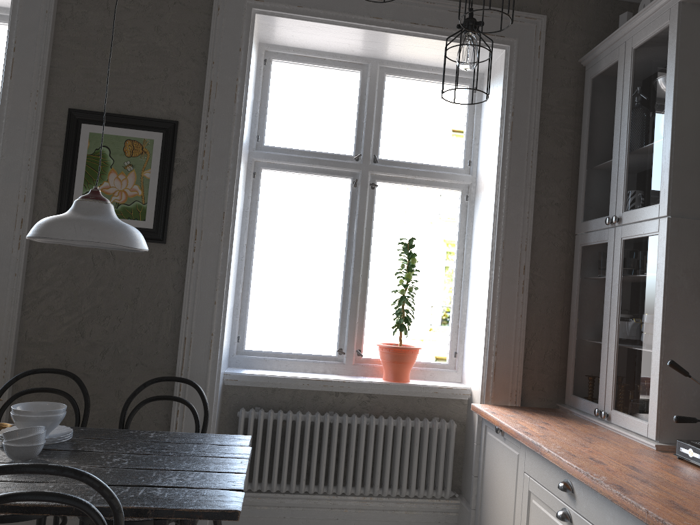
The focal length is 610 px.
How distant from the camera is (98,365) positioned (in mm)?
2931

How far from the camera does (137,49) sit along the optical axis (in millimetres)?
3029

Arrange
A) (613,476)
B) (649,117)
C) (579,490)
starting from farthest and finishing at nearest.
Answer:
1. (649,117)
2. (579,490)
3. (613,476)

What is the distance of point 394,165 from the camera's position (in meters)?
3.59

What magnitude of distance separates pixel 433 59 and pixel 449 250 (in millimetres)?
3947

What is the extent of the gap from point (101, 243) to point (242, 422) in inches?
59.3

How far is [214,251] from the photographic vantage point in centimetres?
301

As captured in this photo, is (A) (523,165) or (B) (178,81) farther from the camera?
(A) (523,165)

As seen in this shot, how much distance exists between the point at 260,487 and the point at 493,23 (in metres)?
2.75

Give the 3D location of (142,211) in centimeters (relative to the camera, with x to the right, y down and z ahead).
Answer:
(-115, -25, 299)

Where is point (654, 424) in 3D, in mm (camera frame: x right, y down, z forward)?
(1111, 645, 2416)

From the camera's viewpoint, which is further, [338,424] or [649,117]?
[338,424]

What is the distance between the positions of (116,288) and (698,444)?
8.56 feet

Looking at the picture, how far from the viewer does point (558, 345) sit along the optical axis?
3.27m

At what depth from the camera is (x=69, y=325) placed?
2.92 m

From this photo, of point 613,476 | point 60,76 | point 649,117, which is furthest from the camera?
point 60,76

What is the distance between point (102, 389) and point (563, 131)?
8.97 feet

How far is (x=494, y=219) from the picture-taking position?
325cm

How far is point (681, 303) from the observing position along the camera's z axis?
96.1 inches

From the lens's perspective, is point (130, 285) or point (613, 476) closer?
point (613, 476)

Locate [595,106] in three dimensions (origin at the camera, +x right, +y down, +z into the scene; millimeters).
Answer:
(1150, -817, 3180)

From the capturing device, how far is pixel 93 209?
2.01 m

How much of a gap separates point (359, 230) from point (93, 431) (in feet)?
5.67
